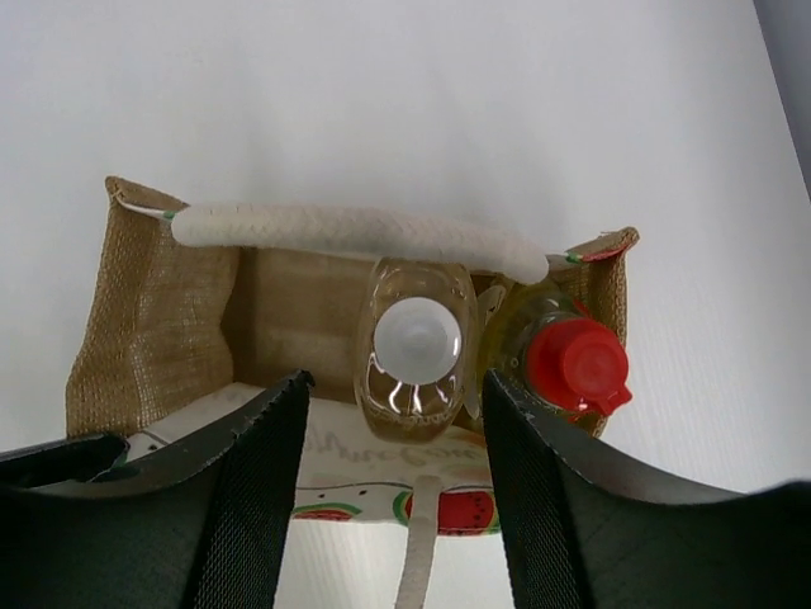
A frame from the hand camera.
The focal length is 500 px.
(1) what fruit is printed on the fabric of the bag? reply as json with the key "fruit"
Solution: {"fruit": "watermelon"}
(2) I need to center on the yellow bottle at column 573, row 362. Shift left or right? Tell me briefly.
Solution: Right, no doubt.
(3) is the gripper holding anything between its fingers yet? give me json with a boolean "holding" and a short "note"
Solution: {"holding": false, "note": "the fingers are open, with a clear white-capped bottle in the bag near the gap between them"}
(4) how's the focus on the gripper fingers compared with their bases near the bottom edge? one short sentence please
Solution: the fingertips look fairly clear, but the bases near the bottom edge are dark and blurry.
